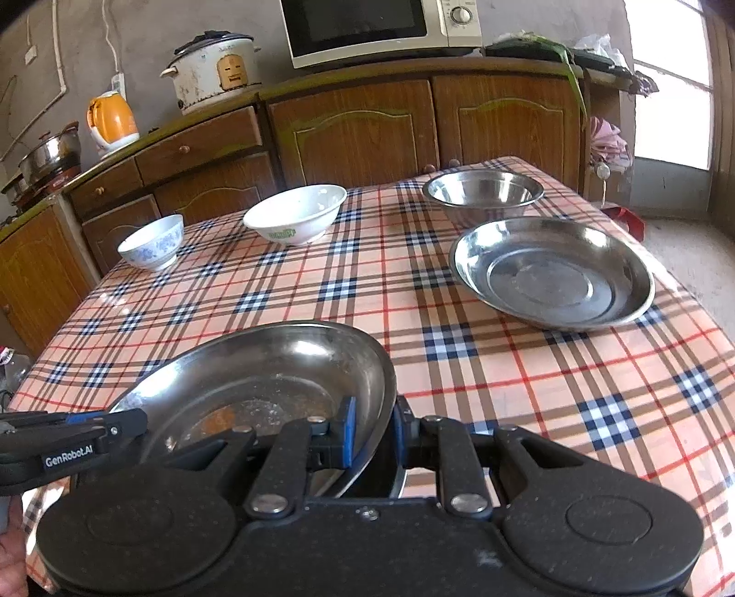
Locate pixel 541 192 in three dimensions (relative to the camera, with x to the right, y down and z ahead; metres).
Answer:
(0.227, -0.170, 0.386)

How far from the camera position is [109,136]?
73.4cm

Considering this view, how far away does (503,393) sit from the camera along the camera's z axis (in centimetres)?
22.6

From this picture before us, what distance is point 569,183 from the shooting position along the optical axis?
0.72 metres

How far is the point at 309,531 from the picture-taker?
0.160 ft

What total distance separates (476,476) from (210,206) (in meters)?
0.94

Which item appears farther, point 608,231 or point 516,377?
point 608,231

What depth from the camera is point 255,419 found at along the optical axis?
0.651 ft

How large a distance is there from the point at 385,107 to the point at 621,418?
730mm

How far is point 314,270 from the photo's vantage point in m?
0.41

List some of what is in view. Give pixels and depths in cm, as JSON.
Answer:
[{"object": "microwave", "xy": [381, 27], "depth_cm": 58.1}]

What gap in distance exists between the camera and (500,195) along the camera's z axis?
1.491 ft

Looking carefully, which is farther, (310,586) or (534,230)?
(534,230)

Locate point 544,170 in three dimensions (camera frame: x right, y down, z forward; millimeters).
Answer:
(434, -374, 706)

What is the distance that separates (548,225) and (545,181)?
23.7cm

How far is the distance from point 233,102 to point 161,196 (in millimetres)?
343

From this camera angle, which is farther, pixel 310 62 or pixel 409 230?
pixel 310 62

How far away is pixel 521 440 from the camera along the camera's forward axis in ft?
0.26
